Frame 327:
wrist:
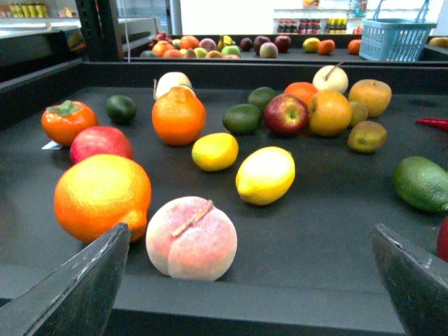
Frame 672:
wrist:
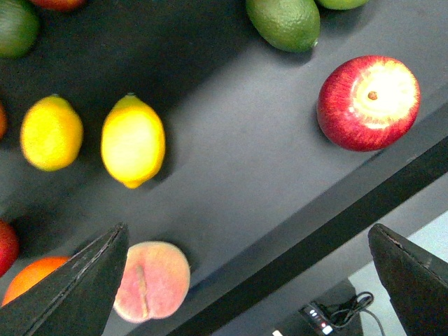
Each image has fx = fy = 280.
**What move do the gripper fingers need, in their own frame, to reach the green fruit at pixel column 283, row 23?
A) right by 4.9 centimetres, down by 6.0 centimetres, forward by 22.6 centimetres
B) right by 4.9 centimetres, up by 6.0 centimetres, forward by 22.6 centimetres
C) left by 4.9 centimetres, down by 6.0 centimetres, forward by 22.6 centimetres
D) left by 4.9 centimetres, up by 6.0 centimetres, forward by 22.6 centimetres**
B

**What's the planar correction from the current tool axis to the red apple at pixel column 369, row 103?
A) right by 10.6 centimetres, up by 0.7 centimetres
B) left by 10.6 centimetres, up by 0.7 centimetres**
A

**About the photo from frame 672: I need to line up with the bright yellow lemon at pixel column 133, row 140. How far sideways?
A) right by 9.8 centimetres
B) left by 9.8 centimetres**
B

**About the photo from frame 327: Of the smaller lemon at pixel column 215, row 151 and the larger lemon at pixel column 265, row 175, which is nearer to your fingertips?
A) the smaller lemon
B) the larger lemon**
B

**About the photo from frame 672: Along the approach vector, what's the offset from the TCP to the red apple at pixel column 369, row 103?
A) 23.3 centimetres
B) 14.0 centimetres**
B

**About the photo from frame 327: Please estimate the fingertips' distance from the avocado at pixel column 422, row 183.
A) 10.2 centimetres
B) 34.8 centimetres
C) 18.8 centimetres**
B

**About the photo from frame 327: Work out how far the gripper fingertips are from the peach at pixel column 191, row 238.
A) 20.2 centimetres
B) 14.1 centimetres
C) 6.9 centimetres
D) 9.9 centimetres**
B

